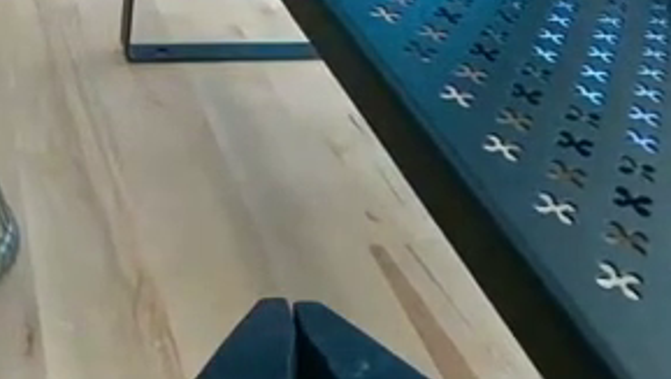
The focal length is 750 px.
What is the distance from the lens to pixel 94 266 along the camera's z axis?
0.273m

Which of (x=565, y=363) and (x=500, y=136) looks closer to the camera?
(x=565, y=363)

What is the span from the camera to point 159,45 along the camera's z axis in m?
0.399

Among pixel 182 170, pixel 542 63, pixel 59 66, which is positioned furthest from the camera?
pixel 59 66

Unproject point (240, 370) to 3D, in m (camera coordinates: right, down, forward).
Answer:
(-0.010, 0.019, 0.080)

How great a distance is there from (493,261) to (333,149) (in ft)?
0.820

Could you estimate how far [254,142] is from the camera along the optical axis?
0.356m

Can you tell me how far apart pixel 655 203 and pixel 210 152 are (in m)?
0.238

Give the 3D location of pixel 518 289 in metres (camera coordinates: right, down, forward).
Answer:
(0.026, 0.015, 0.116)

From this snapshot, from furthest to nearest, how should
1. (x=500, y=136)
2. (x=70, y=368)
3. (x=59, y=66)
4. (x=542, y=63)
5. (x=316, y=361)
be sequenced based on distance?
(x=59, y=66) → (x=70, y=368) → (x=542, y=63) → (x=500, y=136) → (x=316, y=361)

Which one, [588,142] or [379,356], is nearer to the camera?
[379,356]

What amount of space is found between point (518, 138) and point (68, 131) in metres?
0.245

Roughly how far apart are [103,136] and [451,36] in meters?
0.211

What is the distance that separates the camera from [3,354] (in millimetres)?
234

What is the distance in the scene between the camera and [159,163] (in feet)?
1.078

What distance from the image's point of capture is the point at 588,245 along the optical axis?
0.120 metres

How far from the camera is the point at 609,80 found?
168mm

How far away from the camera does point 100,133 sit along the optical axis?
33.5cm

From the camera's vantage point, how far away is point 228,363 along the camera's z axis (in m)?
0.082

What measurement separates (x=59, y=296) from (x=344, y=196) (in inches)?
5.38

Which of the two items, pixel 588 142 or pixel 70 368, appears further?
pixel 70 368

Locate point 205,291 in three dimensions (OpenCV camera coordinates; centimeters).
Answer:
(-4.9, 3.8, 27.7)

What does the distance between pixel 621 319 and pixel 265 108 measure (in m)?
0.289
